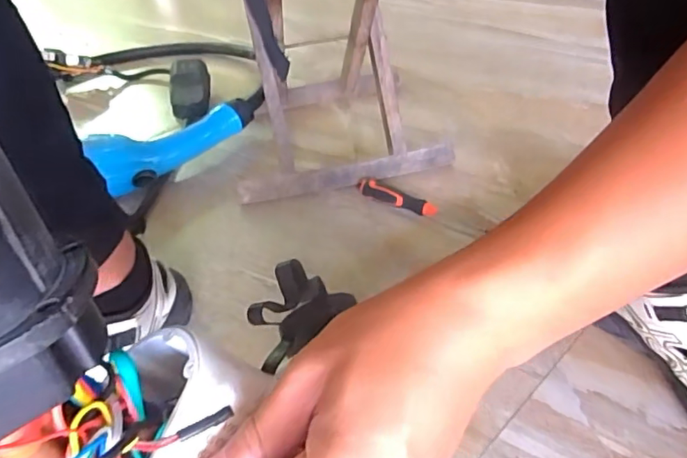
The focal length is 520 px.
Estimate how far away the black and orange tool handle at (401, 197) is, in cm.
60.6
